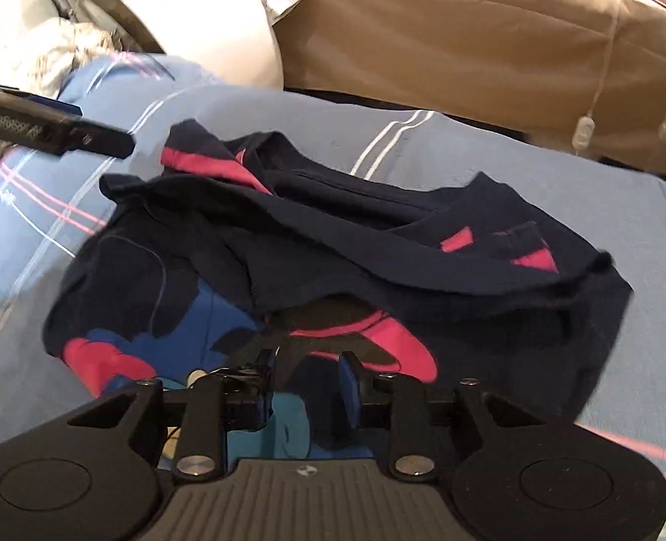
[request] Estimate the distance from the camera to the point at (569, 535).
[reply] 3.5 cm.
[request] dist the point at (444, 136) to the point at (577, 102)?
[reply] 68.7 cm.
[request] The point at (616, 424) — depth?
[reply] 14.0 cm.
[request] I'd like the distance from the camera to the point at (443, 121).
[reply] 27.4 cm.
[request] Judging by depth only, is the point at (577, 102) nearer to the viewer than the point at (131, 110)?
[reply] No.
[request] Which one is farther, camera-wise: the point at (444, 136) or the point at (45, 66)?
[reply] The point at (45, 66).
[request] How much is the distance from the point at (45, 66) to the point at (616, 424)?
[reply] 84.6 cm.
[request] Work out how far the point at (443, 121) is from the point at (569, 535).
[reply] 29.2 cm.
